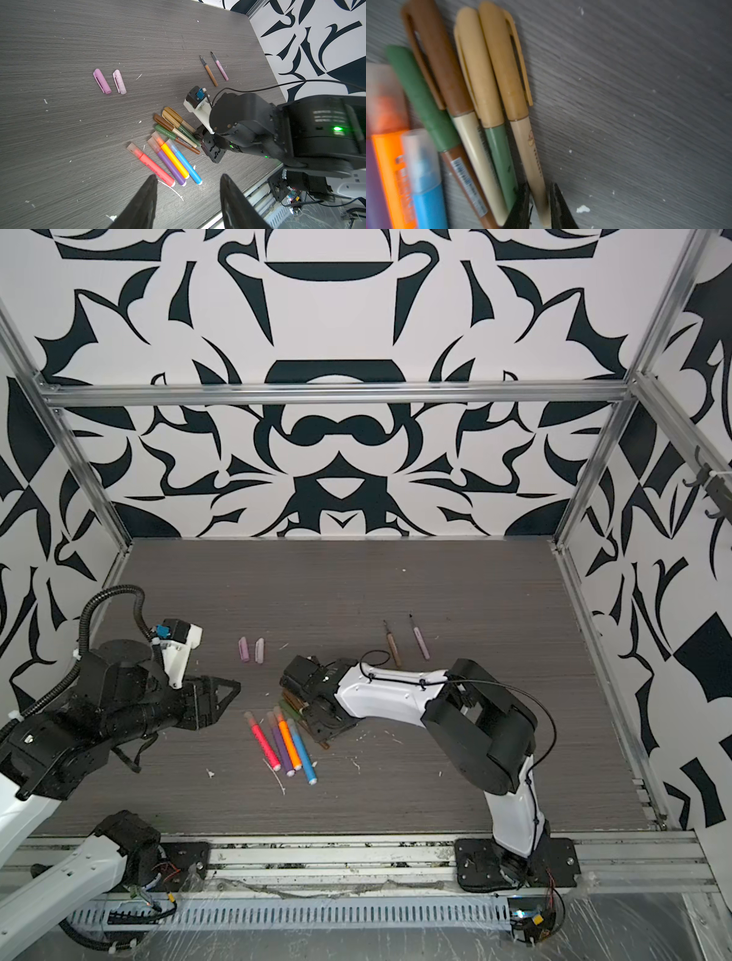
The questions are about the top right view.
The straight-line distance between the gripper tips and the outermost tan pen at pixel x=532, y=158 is 0.027 metres.
